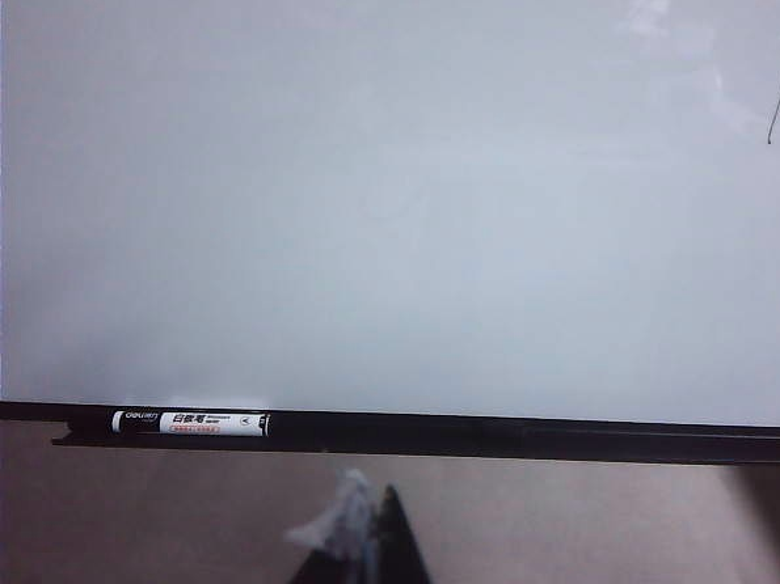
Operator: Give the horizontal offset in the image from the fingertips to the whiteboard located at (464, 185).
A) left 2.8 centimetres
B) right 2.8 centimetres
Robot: B
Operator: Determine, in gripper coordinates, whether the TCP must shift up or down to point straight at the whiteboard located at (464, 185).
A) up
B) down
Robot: B
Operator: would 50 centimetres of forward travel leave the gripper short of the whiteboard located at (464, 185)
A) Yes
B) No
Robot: B
